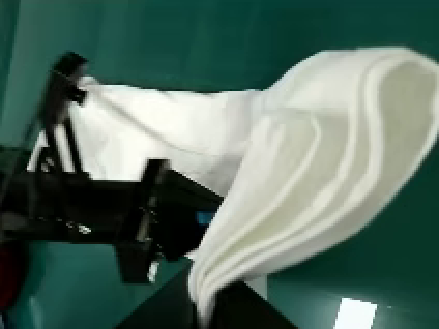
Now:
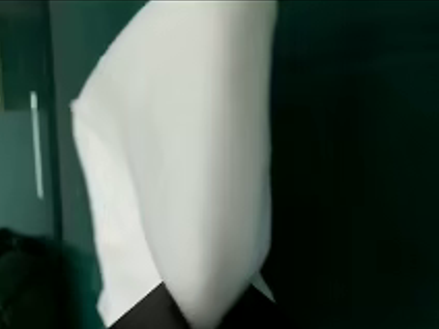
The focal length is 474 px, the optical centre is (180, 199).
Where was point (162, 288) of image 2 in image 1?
on the gripper
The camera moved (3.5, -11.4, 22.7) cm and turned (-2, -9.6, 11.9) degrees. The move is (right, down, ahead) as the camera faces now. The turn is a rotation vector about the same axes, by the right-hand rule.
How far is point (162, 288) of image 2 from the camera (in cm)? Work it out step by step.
Same point in image 1: it moves with the camera, so can't triangulate
Depth: about 14.0 cm
